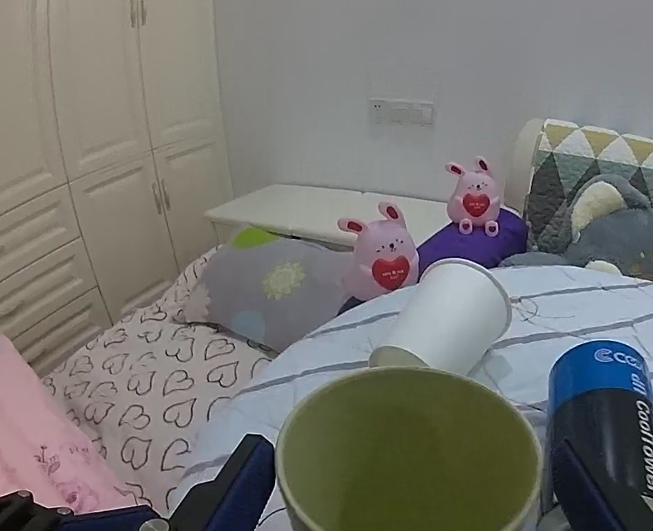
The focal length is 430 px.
**Question:** how far the surface at (304, 94) from the green cup at (411, 500)
I need it in cm. Don't guess: give not visible if it isn't shown.
**Answer:** around 161.8 cm

**Question:** Point to a blue can. Don't guess: give not visible if it isn't shown.
**Answer:** (607, 411)

**Question:** I want to know how far the surface at (340, 360) is from the camera. I need it in cm.
**Answer:** around 31.5 cm

**Question:** Q: distance between the surface at (612, 187) and the surface at (348, 381) (cm)?
**Answer:** around 90.5 cm

